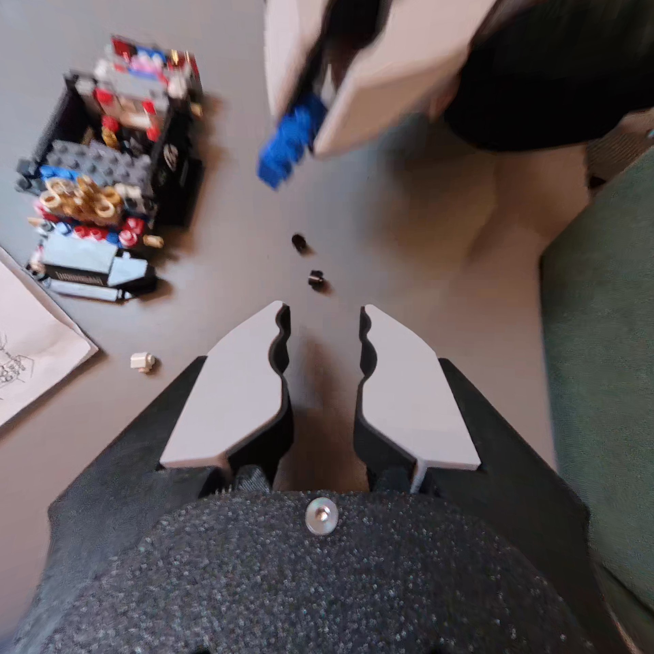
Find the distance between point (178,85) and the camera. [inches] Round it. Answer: About 6 in.
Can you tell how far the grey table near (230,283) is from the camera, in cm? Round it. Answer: I'd say 16 cm.
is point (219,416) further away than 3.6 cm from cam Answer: yes
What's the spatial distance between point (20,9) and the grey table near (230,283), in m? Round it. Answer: About 0.25 m apart.
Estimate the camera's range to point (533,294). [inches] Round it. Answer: Point (533,294) sits about 8 in away.
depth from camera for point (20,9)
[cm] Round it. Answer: 19 cm or so.
